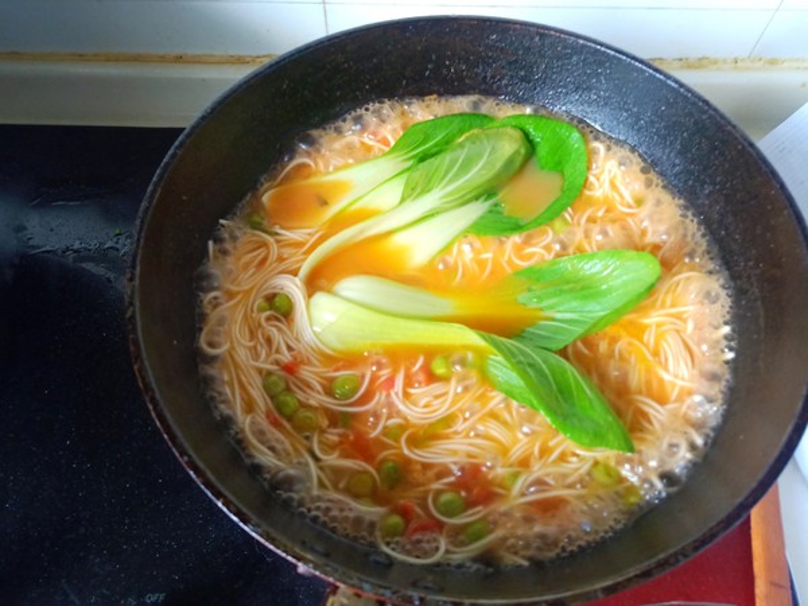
3D distance between the point at (224, 233) and the bok choy leaf at (528, 296) (inches):
5.5
the bok choy leaf at (528, 296) z-depth (inches):
20.2
nearest to cam (the point at (90, 178)|the green leafy vegetable at (502, 365)):
green leafy vegetable at (502, 365)
